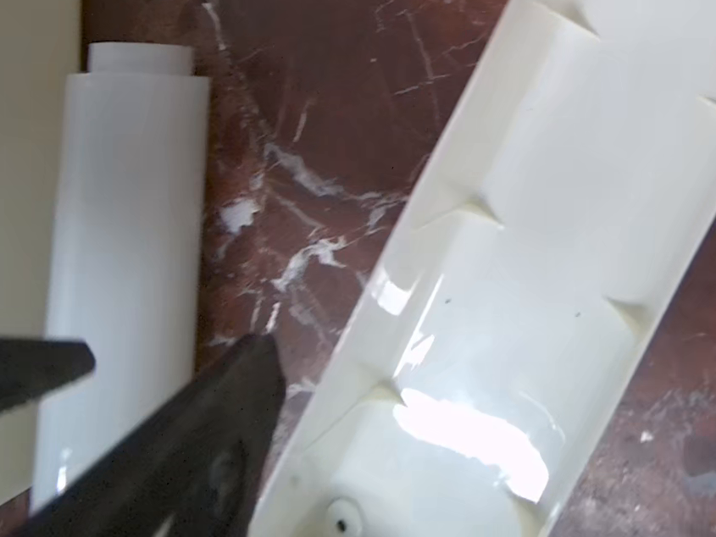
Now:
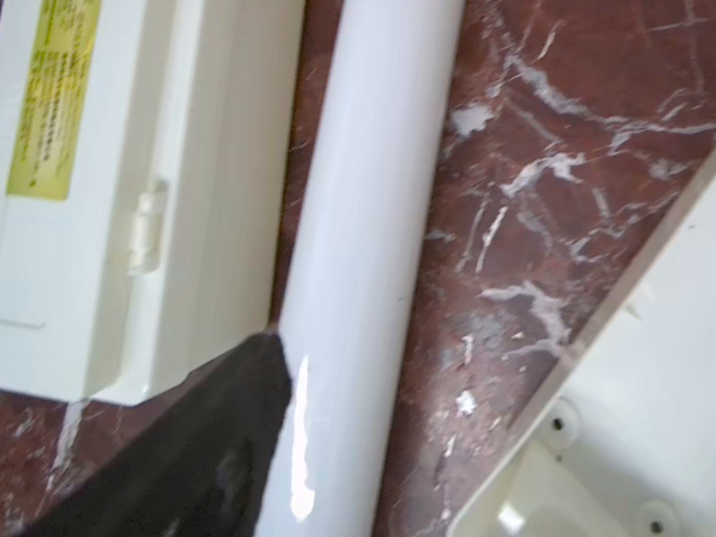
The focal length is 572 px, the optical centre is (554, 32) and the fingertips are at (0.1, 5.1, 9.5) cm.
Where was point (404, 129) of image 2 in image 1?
[137, 249]
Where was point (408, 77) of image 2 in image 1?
[134, 196]
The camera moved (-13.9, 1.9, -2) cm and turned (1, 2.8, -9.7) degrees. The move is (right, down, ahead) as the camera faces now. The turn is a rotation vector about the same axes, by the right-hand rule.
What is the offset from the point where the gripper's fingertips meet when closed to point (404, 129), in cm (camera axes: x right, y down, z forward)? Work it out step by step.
Match in image 1: (137, 249)
Lens distortion: small
Without the rotation = (137, 249) rotated by (-1, -2.8, 9.7) degrees = (57, 190)
Parallax in x = 57 - 404 = -347 px
Pixels from centre = 57 - 554 = -497 px
Depth = (focal length × move right - pixels from centre × move ahead) / parallax = (572 × (-13.9) - (-497) × (-2)) / (-347) = (-7950.8 - 994) / (-347) = -8944.8 / (-347) = 25.8 cm
Right of the camera ≈ -6.8 cm
Down from the camera ≈ 4.1 cm
From the fingertips = (right, down, depth) - fingertips = (-6.8, 4.1, 25.8) - (0.1, 5.1, 9.5) = (-6.9, -1.0, 16.3) cm
Would closing now pinch that exact spot? no
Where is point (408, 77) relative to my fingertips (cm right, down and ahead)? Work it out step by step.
Match in image 1: (134, 196)
Lens distortion: small
Without the rotation = (134, 196) rotated by (-1, -2.8, 9.7) degrees = (64, 135)
Parallax in x = 64 - 408 = -344 px
Pixels from centre = 64 - 554 = -490 px
Depth = (focal length × move right - pixels from centre × move ahead) / parallax = (572 × (-13.9) - (-490) × (-2)) / (-344) = (-7950.8 - 980) / (-344) = -8930.8 / (-344) = 26.0 cm
Right of the camera = (x - centre x) × depth / focal length = (408 - 554) × 26.0 / 572 = -6.6 cm
Down from the camera = (y - centre y) × depth / focal length = (77 - 32) × 26.0 / 572 = 2.0 cm
From the fingertips = (right, down, depth) - fingertips = (-6.6, 2.0, 26.0) - (0.1, 5.1, 9.5) = (-6.7, -3.1, 16.5) cm
Would closing now pinch that exact spot? no
